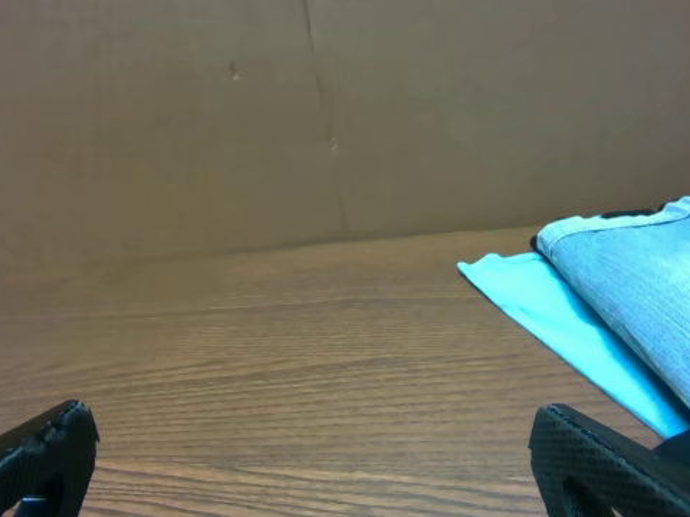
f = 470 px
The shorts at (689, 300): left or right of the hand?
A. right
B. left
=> A.
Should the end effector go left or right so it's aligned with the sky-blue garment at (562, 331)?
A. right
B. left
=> A.
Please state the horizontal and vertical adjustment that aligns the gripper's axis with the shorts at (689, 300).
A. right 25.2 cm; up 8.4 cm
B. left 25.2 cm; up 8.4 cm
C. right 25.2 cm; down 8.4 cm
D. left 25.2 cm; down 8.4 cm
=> C.
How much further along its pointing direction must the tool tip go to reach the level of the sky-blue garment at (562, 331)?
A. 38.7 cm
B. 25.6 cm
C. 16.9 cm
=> B.
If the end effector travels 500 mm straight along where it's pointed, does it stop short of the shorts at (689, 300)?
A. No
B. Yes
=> A.
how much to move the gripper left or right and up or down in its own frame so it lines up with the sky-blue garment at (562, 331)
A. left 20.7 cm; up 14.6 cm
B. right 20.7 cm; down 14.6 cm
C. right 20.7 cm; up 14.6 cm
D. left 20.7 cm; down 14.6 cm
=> B.
